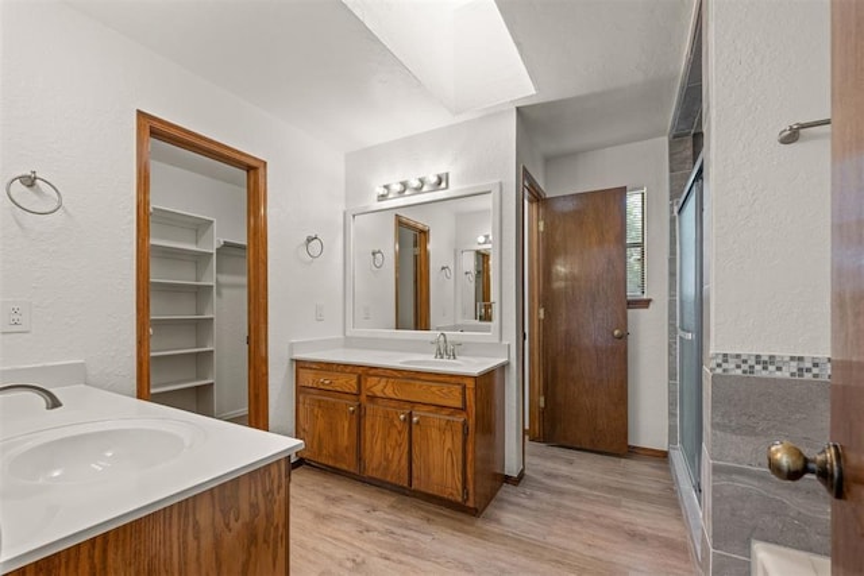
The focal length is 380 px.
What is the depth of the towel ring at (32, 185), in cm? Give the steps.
Edge pixels: (5, 194), (62, 194)
Real span ≈ 22.1 cm
Apparent span = 62 − 5 = 57 px
Depth = focal length × real span ÷ apparent span = 380 × 22.1 ÷ 57 = 147.3 cm
